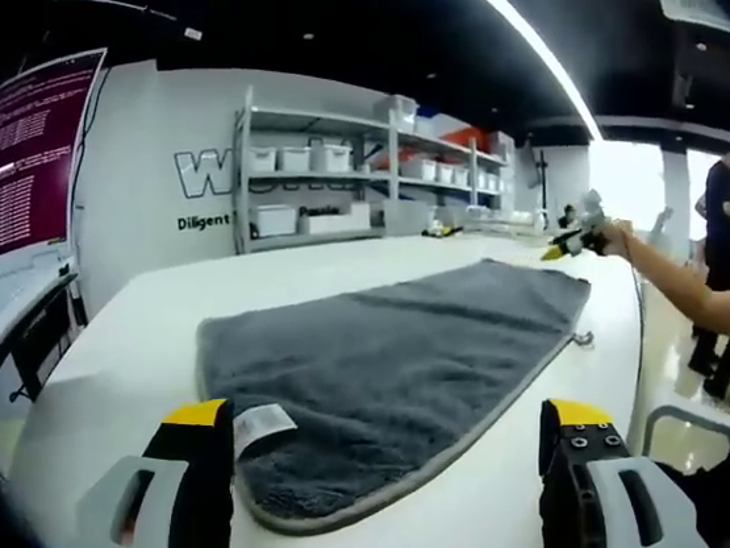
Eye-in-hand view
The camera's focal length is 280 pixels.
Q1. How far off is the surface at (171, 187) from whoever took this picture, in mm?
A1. About 2051 mm

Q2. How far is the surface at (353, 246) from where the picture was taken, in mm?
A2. About 1126 mm

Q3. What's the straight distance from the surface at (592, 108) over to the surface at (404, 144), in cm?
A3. About 352.1 cm

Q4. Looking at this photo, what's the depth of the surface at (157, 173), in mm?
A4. About 1923 mm

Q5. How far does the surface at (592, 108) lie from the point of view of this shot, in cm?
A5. About 289.9 cm

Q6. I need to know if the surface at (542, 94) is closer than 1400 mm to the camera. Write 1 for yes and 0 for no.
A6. 0

